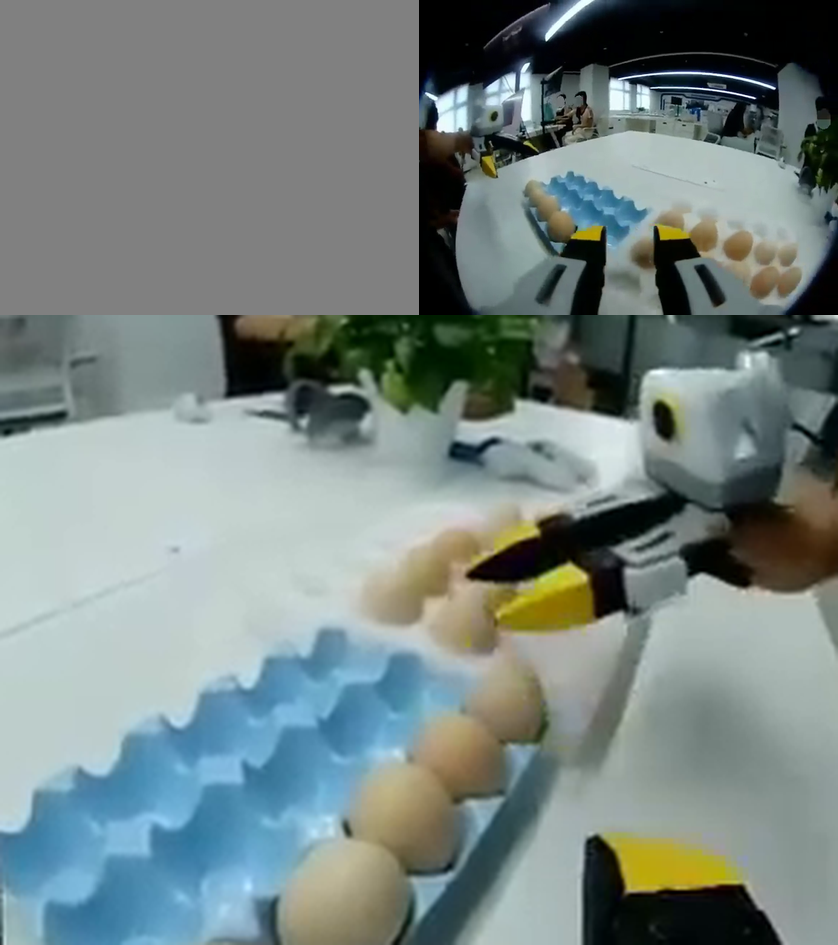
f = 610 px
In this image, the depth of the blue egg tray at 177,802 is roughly 22.0 cm.
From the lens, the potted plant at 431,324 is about 76.0 cm away.
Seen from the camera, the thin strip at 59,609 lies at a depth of 38.1 cm.
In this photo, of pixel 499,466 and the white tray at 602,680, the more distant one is pixel 499,466.
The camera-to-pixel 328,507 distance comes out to 65.0 cm.
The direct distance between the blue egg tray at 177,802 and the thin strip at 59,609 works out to 24.2 cm.
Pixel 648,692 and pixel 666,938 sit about 34.3 cm from each other.
